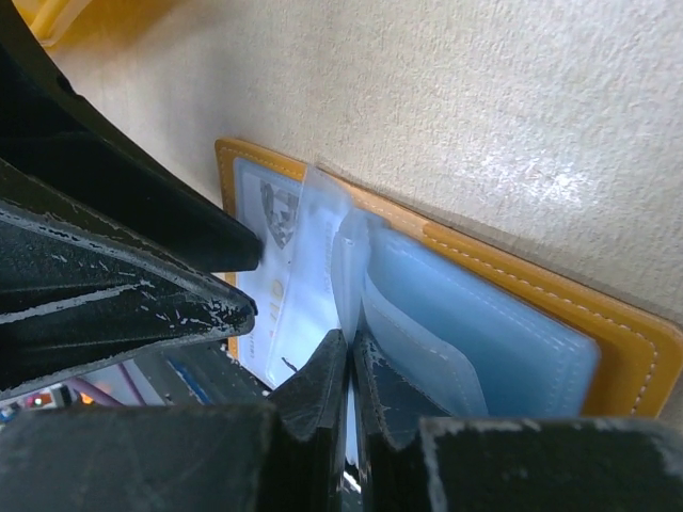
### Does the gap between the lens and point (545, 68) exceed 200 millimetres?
no

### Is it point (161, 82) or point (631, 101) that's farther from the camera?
point (161, 82)

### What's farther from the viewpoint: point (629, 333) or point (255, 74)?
point (255, 74)

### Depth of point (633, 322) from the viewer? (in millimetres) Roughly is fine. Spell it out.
eighty-three millimetres

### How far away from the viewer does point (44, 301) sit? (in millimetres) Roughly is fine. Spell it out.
one hundred twenty-three millimetres

